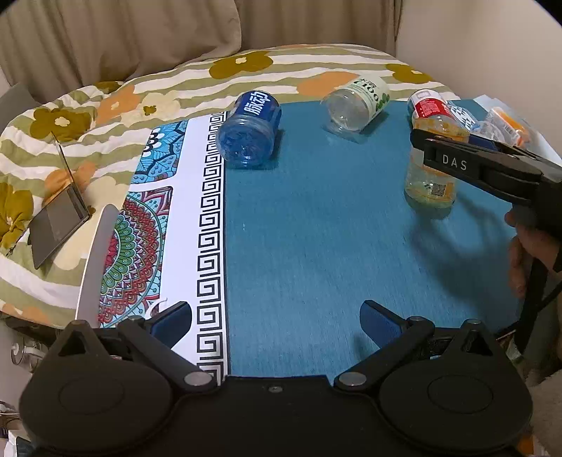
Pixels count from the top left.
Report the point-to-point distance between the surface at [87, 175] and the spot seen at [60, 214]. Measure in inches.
Best guess: 6.5 inches.
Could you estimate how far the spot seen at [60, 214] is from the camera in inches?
It's roughly 21.7 inches from the lens.
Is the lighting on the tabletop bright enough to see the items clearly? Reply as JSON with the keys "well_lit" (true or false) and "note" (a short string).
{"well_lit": true, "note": "The scene is evenly bright and the items on the table are easy to see."}
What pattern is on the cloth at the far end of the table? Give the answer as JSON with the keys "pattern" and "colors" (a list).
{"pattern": "wavy stripes with large flowers", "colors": ["cream", "green", "orange", "mustard yellow"]}
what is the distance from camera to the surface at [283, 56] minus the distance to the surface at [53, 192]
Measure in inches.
Around 10.7 inches, I think.
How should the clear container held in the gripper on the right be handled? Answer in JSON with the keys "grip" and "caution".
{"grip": "Hold it with gentle, steady pressure around its sides.", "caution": "Avoid squeezing too hard or letting go before it is resting stably on the table."}
